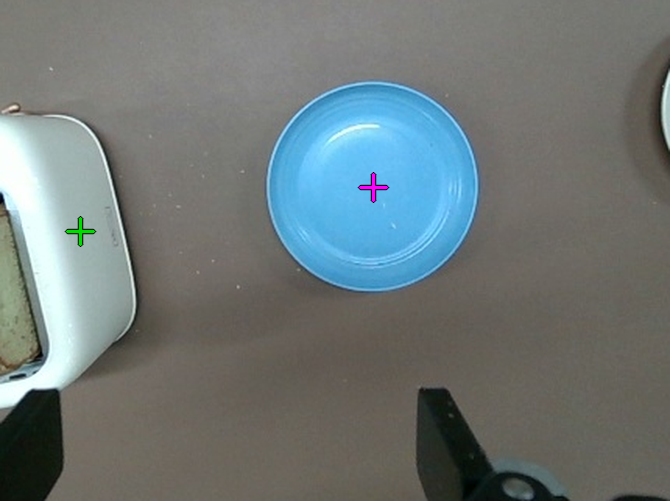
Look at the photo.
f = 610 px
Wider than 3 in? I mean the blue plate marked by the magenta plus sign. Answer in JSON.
{"result": true}
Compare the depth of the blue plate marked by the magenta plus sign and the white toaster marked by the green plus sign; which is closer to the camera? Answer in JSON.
{"result": "white toaster"}
